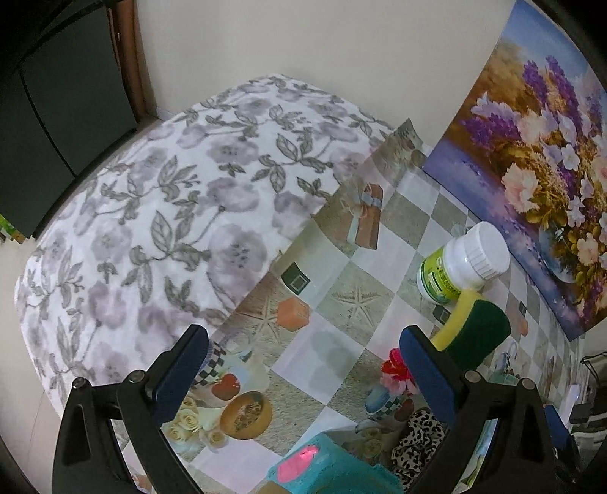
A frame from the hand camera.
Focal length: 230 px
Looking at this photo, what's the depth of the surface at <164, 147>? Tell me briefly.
About 27.4 centimetres from the camera.

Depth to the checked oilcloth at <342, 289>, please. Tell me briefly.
22.6 centimetres or so.

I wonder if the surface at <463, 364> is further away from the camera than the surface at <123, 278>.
No.

